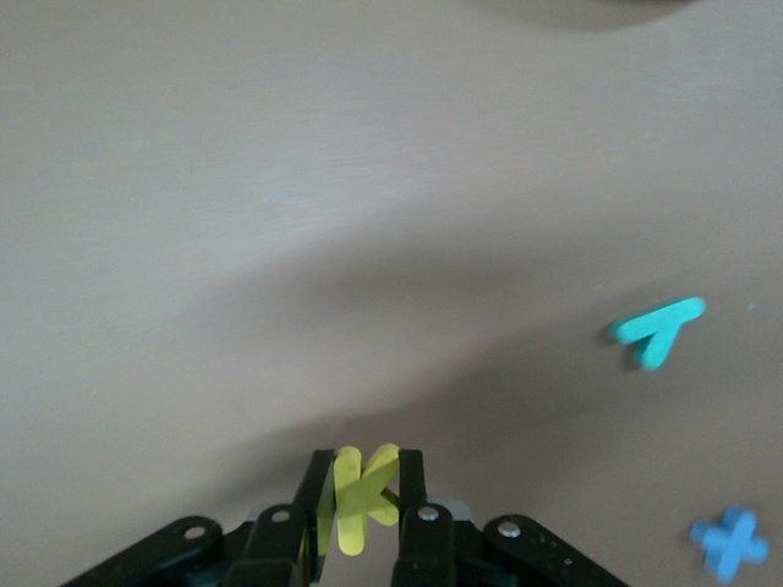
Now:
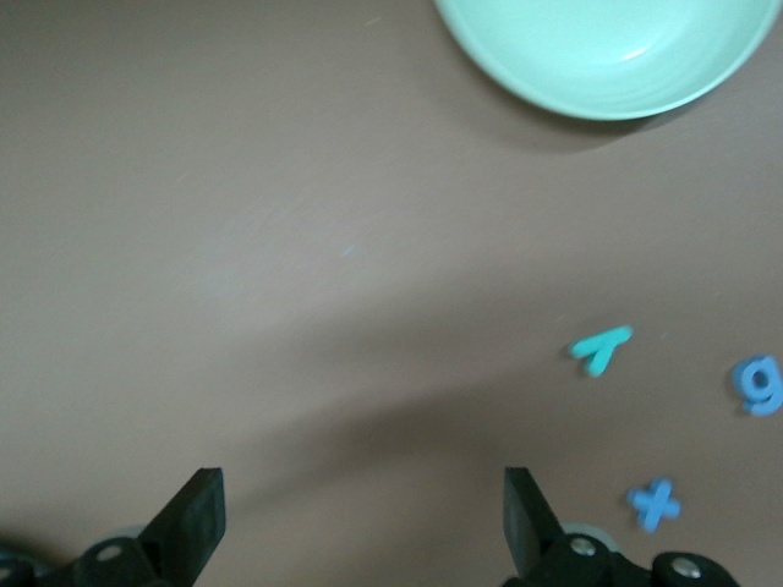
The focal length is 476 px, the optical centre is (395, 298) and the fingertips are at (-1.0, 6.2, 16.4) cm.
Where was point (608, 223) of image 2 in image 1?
[672, 140]
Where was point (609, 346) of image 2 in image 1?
[672, 327]
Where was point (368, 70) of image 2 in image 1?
out of view
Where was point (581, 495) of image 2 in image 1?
[628, 532]
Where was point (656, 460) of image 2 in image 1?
[733, 485]
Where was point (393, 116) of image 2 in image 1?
out of view
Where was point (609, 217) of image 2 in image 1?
[674, 131]
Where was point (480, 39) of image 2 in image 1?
out of view
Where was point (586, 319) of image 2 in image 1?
[639, 286]
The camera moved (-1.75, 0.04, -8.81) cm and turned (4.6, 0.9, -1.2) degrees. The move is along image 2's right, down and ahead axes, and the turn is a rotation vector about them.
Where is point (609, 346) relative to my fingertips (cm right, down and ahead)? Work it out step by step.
Same point in image 1: (672, 327)
Lens distortion: small
With the camera's turn undone = (672, 327) rotated by (-4.6, -0.9, 1.2) degrees = (663, 371)
Shift in x = 663 - 609 = 54 px
Pixels from centre = 663 - 395 = 268 px
Depth = (focal length * move right - pixels from centre * move ahead) / shift = (476 * (-1.75) - 268 * (-8.81)) / 54 = (-833 - (-2361.08)) / 54 = 1528.08 / 54 = 28.3 cm
Right of the camera ~ 12.9 cm
Down from the camera ~ 2.9 cm
From the fingertips = (right, down, depth) - fingertips = (12.9, 2.9, 28.3) - (-1.0, 6.2, 16.4) = (13.9, -3.3, 11.9) cm
Between the fingers? no
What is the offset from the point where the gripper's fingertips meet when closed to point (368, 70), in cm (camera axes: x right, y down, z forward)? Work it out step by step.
Same point in image 1: out of view, so can't triangulate
Depth by eye ~ 27.0 cm
Right of the camera ~ -1.5 cm
Down from the camera ~ -13.1 cm
From the fingertips = (right, down, depth) - fingertips = (-1.5, -13.1, 27.0) - (-1.0, 6.2, 16.4) = (-0.5, -19.3, 10.6) cm
Between the fingers? no
